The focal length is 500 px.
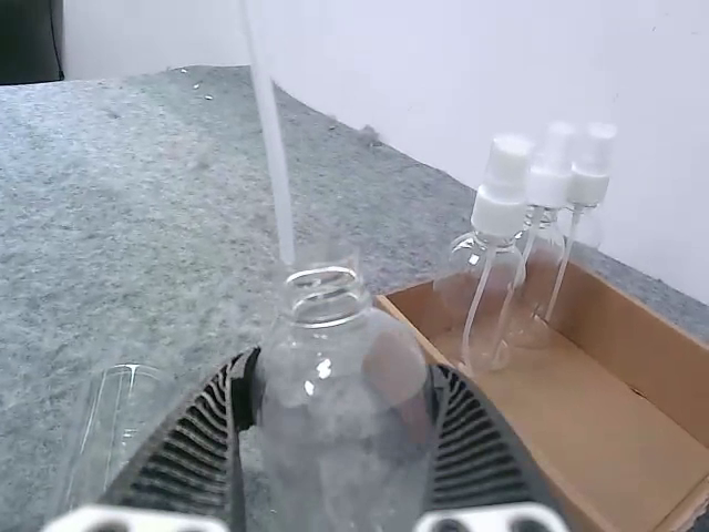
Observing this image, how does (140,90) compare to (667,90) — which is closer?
(667,90)

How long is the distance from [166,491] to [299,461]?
36 mm

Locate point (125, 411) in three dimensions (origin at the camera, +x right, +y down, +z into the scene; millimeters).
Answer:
(-117, 71, 245)

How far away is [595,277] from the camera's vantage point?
325 millimetres

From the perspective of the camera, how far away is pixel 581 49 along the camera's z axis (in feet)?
1.437

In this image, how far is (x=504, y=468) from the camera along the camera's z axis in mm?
85

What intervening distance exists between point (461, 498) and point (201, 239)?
0.326m

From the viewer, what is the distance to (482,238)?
0.809ft

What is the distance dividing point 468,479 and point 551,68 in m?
0.462

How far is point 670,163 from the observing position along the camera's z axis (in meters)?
0.416

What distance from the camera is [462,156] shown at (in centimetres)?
56.0

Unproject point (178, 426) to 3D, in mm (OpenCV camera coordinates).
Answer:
(-35, 30, 95)

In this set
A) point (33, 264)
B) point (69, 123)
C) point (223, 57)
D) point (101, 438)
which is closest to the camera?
point (101, 438)

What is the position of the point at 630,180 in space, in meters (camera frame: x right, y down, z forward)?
(0.234, -0.077, 0.441)

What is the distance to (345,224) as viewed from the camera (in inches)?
17.28

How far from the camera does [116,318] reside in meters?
0.294

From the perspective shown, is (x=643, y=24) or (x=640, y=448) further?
(x=643, y=24)

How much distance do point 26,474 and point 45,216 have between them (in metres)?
0.213

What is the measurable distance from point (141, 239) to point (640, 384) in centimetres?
35.0

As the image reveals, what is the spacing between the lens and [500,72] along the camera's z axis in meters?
0.497

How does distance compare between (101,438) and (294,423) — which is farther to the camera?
(101,438)

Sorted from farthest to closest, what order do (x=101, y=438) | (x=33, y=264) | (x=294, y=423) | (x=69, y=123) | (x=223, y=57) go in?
(x=223, y=57) > (x=69, y=123) > (x=33, y=264) > (x=101, y=438) > (x=294, y=423)

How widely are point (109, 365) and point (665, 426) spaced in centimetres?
32.2
